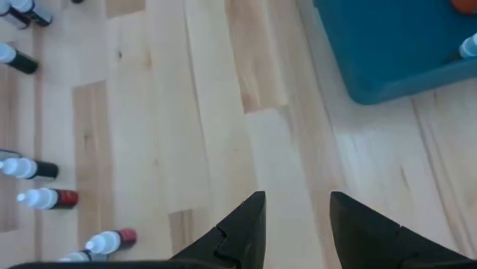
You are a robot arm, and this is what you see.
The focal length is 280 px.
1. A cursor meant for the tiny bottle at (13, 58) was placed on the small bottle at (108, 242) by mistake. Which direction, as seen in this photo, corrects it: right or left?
left
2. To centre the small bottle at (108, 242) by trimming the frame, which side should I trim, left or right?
right
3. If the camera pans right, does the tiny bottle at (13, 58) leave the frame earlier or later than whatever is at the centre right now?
earlier
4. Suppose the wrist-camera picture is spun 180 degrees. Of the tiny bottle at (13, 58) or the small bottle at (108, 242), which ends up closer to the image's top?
the small bottle
